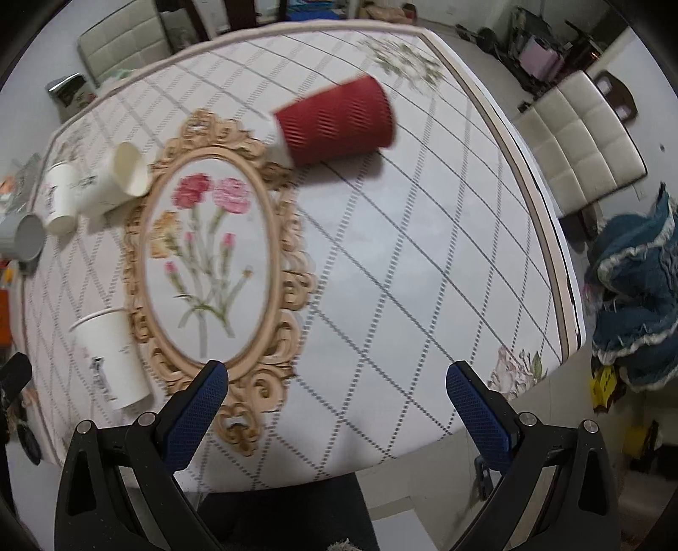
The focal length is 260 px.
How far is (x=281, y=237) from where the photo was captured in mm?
243

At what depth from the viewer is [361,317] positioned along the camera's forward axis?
239 millimetres

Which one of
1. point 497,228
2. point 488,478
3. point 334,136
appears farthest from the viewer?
point 488,478

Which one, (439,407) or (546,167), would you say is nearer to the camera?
(439,407)

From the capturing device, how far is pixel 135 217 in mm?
232

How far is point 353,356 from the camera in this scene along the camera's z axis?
0.23 meters

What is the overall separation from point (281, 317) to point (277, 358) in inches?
1.49

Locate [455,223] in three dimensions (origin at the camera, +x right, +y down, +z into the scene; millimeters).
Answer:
(131, -72, 262)

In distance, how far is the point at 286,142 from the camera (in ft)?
0.67

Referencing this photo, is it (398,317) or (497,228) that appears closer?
(398,317)

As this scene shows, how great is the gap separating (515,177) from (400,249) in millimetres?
229

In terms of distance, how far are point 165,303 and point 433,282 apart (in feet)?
0.89

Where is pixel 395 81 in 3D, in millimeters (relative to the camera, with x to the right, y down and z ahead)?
(87, -306, 289)

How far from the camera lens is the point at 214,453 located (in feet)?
0.68

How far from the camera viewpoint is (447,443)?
3.042 ft

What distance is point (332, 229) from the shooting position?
0.25 meters

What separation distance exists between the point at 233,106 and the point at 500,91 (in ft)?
7.26

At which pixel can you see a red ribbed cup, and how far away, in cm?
(335, 123), 19.7 cm
